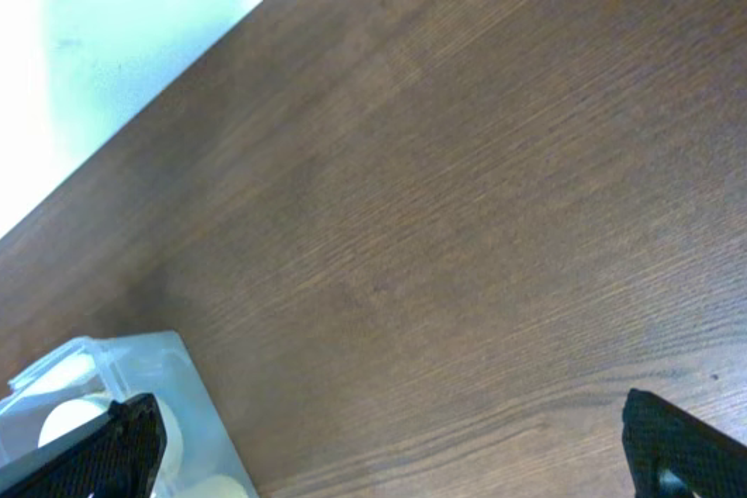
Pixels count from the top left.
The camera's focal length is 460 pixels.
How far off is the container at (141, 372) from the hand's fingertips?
0.357 metres

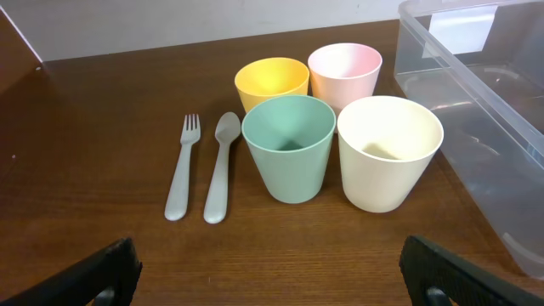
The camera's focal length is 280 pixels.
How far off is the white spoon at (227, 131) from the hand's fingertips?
0.271 metres

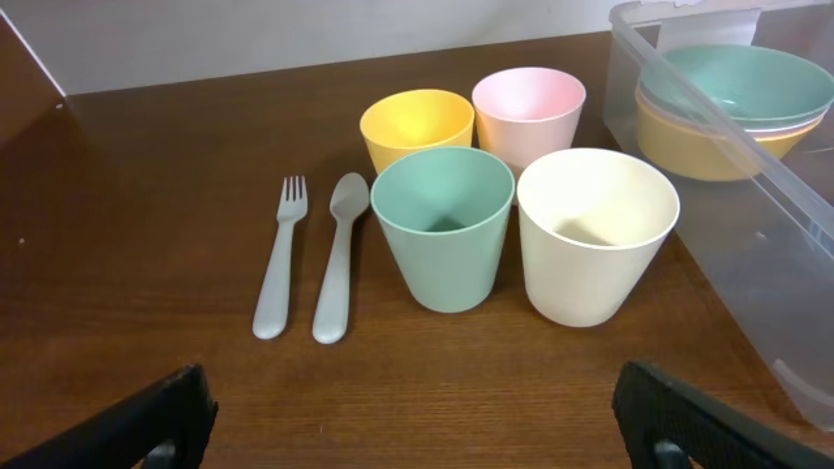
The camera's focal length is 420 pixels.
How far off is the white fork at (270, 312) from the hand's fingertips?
0.214 metres

